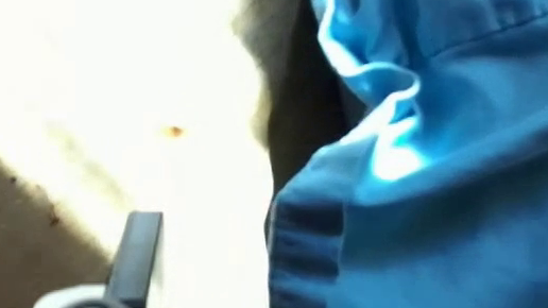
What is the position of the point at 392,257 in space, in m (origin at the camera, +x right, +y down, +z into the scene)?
(0.025, 0.022, 0.170)

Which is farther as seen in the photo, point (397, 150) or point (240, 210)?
point (240, 210)

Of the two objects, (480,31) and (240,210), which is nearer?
(480,31)

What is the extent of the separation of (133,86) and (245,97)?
0.114 feet

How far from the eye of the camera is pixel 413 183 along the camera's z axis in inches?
6.56

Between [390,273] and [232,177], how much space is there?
0.067 meters

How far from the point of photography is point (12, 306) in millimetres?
190

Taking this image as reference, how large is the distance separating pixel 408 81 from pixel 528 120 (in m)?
0.027

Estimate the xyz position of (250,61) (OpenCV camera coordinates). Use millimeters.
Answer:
(-7, -26, 220)

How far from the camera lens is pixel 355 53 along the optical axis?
0.187m

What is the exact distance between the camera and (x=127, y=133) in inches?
7.95

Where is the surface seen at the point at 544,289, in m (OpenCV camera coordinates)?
(0.060, 0.030, 0.177)

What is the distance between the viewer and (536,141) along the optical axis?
0.168 m

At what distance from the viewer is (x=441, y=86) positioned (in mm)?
180

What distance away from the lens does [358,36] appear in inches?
7.34

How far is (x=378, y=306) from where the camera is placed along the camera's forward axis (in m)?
0.168

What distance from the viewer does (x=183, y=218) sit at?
0.704ft

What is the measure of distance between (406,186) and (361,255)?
17 mm

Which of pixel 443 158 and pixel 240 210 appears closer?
pixel 443 158
